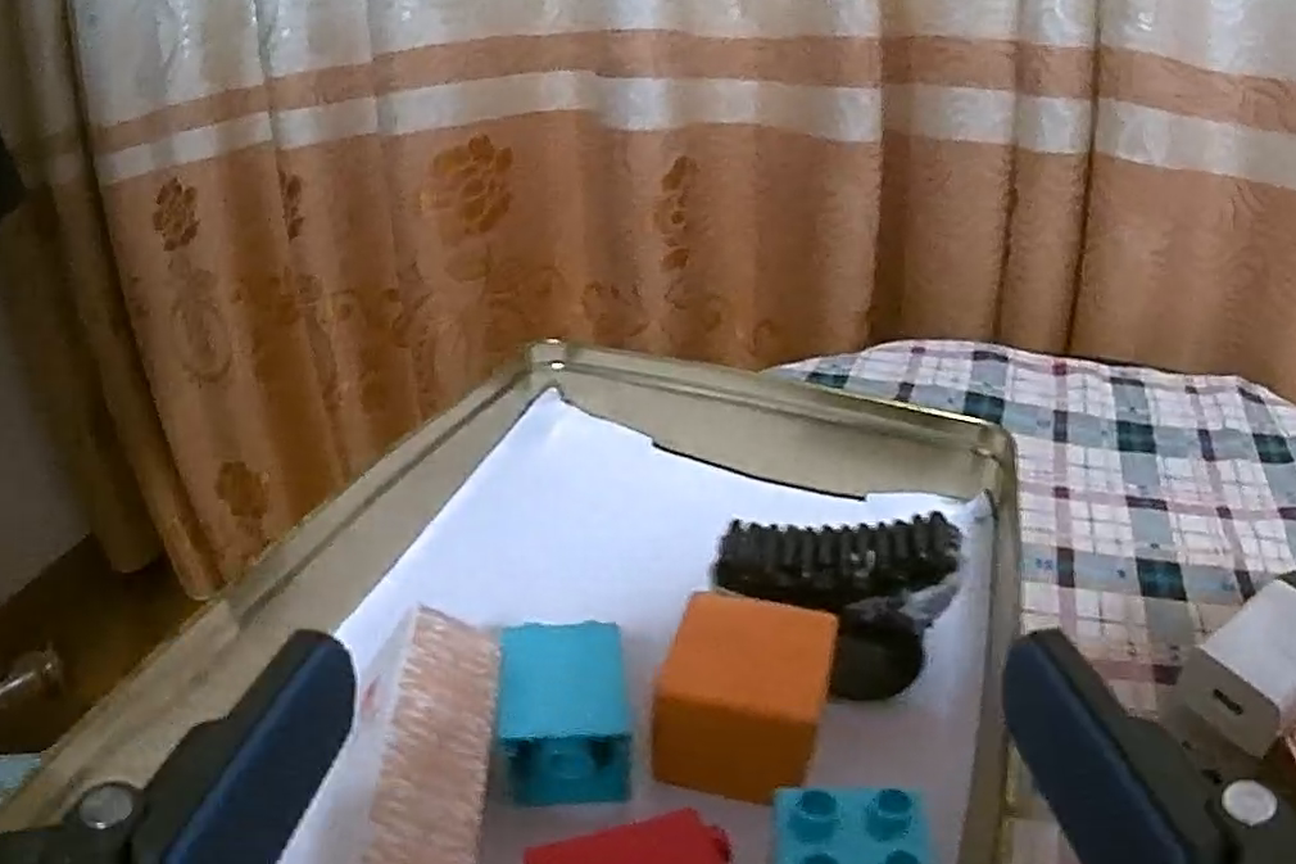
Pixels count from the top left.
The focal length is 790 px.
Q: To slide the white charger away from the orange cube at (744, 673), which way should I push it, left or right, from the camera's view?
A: Right.
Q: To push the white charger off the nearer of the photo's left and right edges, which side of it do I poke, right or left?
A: Left.
